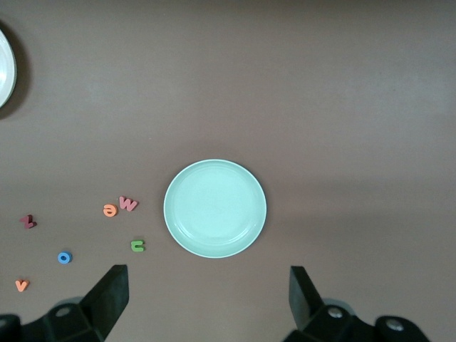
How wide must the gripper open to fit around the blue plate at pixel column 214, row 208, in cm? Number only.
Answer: 19.9
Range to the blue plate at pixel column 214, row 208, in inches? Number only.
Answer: 21.9
